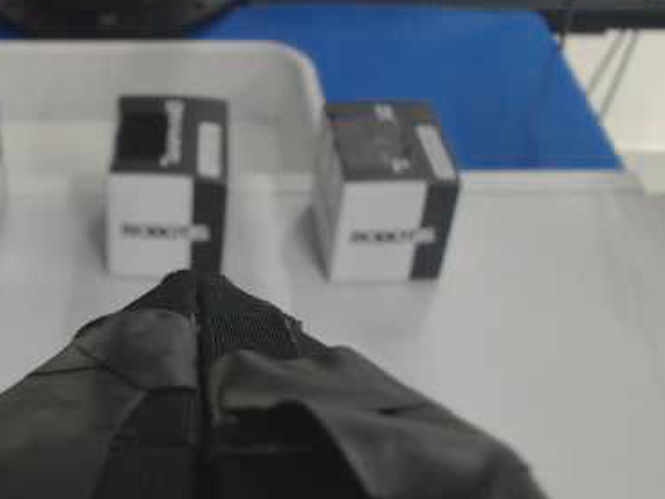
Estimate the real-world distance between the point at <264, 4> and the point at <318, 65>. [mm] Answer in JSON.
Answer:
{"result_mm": 88}
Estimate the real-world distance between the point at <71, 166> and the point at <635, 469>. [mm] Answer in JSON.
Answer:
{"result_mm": 383}
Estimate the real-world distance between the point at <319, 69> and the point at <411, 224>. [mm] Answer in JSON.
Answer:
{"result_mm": 323}
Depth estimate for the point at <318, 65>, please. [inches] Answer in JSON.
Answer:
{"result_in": 31.2}
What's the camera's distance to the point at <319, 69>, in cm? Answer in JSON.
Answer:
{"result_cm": 78.8}
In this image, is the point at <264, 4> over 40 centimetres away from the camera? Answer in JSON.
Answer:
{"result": true}
